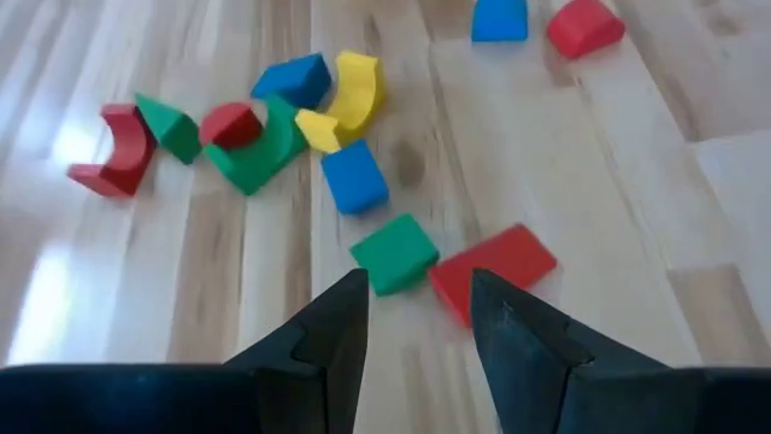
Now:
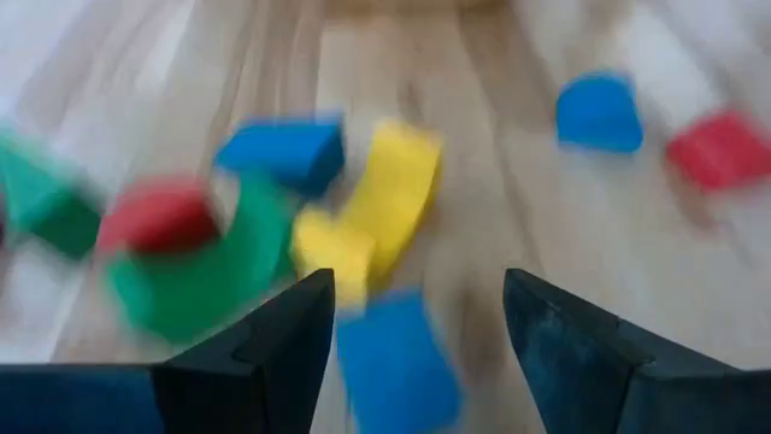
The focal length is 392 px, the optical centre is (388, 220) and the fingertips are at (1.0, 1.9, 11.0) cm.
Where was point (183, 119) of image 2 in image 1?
[230, 71]
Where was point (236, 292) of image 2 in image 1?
[274, 162]
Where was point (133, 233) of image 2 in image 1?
[215, 136]
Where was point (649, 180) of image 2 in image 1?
[532, 58]
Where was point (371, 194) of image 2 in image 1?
[341, 93]
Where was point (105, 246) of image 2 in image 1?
[204, 144]
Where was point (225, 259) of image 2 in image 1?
[265, 146]
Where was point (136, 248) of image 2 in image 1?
[219, 143]
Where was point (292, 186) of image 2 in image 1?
[293, 97]
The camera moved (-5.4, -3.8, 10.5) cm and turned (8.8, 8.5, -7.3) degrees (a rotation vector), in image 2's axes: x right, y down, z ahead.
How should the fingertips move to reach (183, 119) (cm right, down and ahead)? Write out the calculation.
Same point in image 1: (230, 71)
Lens distortion: small, but the point shifts too little to triangulate reliably
Estimated depth ≈ 20.1 cm
Right of the camera = (x - centre x) * depth / focal length = (183 - 388) * 20.1 / 392 = -10.5 cm
Down from the camera = (y - centre y) * depth / focal length = (119 - 220) * 20.1 / 392 = -5.2 cm
Offset = (right, down, depth) - fingertips = (-10.5, -5.2, 20.1) - (1.0, 1.9, 11.0) = (-11.5, -7.1, 9.1) cm
Between the fingers? no
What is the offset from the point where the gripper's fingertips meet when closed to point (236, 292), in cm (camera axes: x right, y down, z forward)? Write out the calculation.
Same point in image 1: (274, 162)
Lens distortion: small
With the camera's turn undone = (274, 162) rotated by (-8.8, -8.5, 7.3) degrees = (215, 203)
Disparity in y = 203 - 292 = -89 px
Pixels from centre = 203 - 220 = -17 px
Depth = (focal length * move down - pixels from centre * move ahead) / disparity = (392 * (-3.8) - (-17) * 10.5) / (-89) = (-1489.6 - (-178.5)) / (-89) = -1311.1 / (-89) = 14.7 cm
Right of the camera = (x - centre x) * depth / focal length = (236 - 388) * 14.7 / 392 = -5.7 cm
Down from the camera = (y - centre y) * depth / focal length = (292 - 220) * 14.7 / 392 = 2.7 cm
Offset = (right, down, depth) - fingertips = (-5.7, 2.7, 14.7) - (1.0, 1.9, 11.0) = (-6.7, 0.8, 3.7) cm
Between the fingers? no
